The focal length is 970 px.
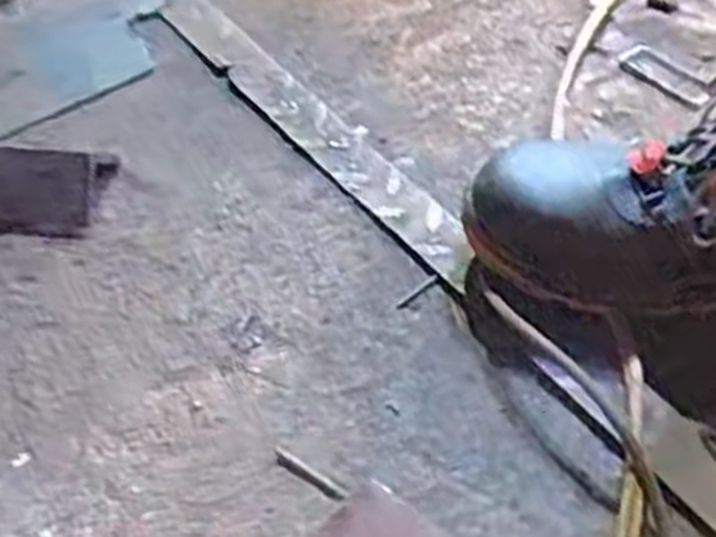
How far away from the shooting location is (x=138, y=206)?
2.234ft

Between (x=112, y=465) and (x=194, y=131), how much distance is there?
11.41 inches

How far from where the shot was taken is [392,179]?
66.4cm

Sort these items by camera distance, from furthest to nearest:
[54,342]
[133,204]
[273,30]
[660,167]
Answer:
[273,30] > [133,204] > [54,342] > [660,167]

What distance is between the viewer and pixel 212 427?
552 mm

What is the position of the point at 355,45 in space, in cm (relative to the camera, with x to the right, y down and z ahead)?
(-0.2, -17.8, 77.8)

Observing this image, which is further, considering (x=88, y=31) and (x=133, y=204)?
(x=88, y=31)

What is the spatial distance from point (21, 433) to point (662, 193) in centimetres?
39.1

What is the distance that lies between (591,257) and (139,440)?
27.9 cm

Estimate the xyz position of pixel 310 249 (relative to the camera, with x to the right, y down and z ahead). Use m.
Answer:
(-0.031, -0.012, 0.637)

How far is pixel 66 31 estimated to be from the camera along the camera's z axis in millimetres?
801

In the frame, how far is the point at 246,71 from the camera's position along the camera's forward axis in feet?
2.47

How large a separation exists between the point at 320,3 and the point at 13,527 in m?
0.49

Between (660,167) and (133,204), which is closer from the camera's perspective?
(660,167)

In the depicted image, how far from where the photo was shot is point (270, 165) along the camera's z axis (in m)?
0.70

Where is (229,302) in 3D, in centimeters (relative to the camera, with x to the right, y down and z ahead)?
(-8.2, 2.2, 61.7)

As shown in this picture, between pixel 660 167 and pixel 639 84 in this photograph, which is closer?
pixel 660 167

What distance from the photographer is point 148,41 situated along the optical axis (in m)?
0.80

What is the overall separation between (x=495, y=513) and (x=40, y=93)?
483mm

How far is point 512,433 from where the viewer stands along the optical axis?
53.7 cm

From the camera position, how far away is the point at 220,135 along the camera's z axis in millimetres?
729

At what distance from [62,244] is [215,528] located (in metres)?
0.25

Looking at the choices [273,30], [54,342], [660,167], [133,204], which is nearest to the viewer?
[660,167]
